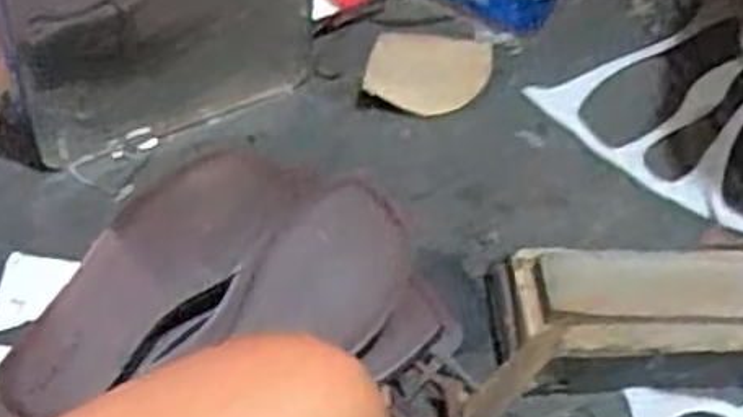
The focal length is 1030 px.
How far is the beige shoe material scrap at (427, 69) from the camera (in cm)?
89.2
